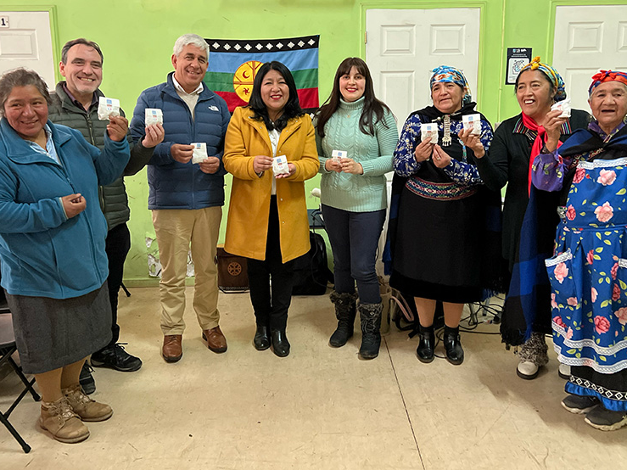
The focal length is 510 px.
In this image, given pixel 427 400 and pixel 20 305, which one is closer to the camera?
pixel 20 305

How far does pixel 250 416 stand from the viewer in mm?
2462

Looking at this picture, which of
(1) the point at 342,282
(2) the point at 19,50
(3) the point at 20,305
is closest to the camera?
(3) the point at 20,305

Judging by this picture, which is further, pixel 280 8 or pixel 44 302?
pixel 280 8

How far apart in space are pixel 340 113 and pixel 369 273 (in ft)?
3.12

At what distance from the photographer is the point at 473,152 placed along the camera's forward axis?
2.51 m

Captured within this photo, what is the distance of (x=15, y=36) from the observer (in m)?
4.24

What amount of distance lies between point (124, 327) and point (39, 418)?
1.12 metres

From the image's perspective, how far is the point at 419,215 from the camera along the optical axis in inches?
109

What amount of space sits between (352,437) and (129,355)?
1506 millimetres

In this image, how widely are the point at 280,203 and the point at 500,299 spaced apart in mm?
2077

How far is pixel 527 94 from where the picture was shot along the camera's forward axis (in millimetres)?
2441

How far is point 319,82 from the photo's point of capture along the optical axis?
14.5ft

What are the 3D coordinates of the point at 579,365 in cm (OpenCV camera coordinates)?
(121, 59, 228)

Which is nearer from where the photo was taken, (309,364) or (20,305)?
(20,305)

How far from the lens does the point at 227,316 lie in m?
3.78

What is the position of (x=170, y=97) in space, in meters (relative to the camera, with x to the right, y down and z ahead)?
(-0.78, -0.75, 2.83)

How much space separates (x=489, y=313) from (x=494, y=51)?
2245mm

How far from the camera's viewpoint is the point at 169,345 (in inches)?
120

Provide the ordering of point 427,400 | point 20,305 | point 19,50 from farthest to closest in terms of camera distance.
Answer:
point 19,50 > point 427,400 > point 20,305

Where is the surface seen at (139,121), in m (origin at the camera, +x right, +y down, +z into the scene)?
(-0.94, -0.61, 2.78)

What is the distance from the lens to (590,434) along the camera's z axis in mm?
2242

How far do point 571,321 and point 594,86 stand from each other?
1026 millimetres
